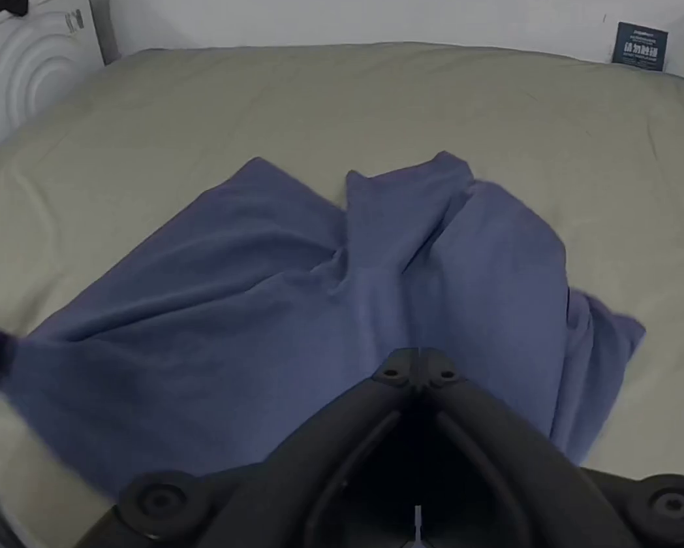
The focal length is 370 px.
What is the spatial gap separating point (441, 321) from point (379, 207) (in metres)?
0.139

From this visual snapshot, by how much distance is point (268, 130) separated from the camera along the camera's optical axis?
53.4 cm

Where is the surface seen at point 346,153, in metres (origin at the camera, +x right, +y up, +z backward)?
(0.004, 0.155, -0.467)

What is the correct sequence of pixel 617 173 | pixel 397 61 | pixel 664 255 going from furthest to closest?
pixel 397 61
pixel 617 173
pixel 664 255

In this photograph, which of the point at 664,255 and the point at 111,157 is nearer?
the point at 664,255

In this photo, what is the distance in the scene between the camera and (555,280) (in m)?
0.257

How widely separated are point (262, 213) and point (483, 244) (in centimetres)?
23.0

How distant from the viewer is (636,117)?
0.464 meters

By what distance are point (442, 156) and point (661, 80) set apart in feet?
2.463

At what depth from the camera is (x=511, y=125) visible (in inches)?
18.84

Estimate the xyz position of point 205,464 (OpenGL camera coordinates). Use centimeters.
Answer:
(-9.9, -13.5, -23.7)

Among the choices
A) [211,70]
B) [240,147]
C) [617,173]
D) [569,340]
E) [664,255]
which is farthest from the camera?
[211,70]

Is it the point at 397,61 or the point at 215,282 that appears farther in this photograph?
the point at 397,61

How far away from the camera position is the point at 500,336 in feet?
0.803

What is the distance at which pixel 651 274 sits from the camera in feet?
0.909

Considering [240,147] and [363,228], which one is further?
[240,147]

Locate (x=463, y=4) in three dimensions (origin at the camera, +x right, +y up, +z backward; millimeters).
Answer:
(303, 721, -775)

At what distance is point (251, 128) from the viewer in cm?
54.5

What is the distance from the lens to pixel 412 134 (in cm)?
48.7

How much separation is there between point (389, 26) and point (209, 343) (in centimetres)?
97.9

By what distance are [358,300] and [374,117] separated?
353 millimetres

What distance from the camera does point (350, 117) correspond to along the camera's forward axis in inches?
21.15

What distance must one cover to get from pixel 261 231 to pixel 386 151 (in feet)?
0.660
